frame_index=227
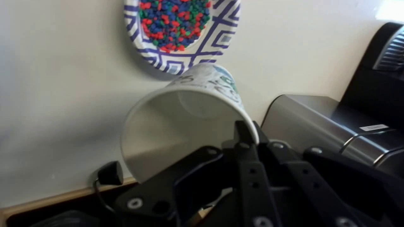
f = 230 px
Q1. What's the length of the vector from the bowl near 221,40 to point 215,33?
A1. The distance is about 0.014m.

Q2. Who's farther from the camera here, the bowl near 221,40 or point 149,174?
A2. The bowl near 221,40 sits farther back.

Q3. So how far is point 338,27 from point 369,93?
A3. Straight line: 0.232m.

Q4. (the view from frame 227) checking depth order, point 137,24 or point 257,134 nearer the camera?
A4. Point 257,134 is in front.

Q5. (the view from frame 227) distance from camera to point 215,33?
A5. It's about 0.329m away.

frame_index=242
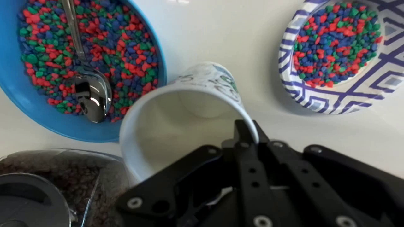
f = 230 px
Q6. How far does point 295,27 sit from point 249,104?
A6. Best guess: 0.117m.

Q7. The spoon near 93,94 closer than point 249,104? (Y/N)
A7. Y

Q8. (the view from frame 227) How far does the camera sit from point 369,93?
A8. I'd say 0.611m.

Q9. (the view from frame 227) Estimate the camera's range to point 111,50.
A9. Roughly 0.284m from the viewpoint.

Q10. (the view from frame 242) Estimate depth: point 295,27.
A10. Close to 0.238m.

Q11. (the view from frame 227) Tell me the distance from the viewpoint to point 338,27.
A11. The depth is 0.493m.

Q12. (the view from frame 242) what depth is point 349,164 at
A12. About 0.109m.

